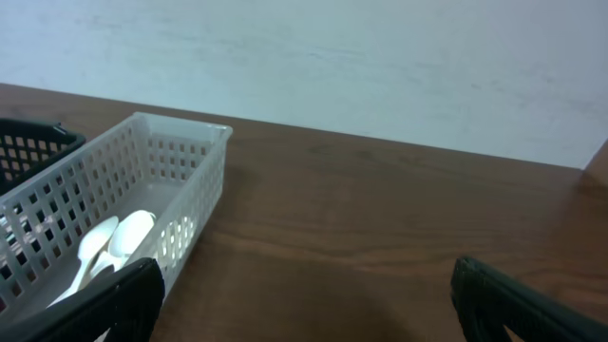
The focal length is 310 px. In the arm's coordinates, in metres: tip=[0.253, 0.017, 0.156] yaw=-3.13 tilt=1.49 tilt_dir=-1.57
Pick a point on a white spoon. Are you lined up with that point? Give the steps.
White spoon: at (134, 228)
Spot straight below the gripper: below the picture
Offset right in the picture ≈ -0.150 m
Offset up in the picture ≈ 0.166 m
Picture right, in the arm's axes = (cos(yaw), sin(yaw)) = (cos(-3.13), sin(-3.13)) = (-1.000, -0.012)
Picture up, in the arm's axes = (-sin(yaw), cos(yaw)) = (0.012, -1.000)
Move = offset right × picture right + offset up × picture up = -0.150 × (-1.000, -0.012) + 0.166 × (0.012, -1.000) = (0.152, -0.164) m
New position = tip + move = (0.253, 0.017) + (0.152, -0.164) = (0.405, -0.147) m
Length of the move = √(0.152² + (-0.164)²) = 0.224 m
Lined up (within 0.02 m)? 0.224 ≥ 0.02, so no
